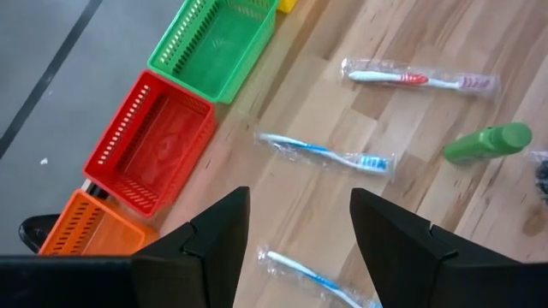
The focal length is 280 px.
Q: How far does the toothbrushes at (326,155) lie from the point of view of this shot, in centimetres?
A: 34.2
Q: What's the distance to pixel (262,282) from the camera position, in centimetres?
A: 33.4
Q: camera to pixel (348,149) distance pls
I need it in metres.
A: 0.345
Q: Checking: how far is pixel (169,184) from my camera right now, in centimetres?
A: 32.7
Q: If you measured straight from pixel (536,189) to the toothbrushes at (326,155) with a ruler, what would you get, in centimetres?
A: 23.3
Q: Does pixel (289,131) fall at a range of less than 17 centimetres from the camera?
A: no
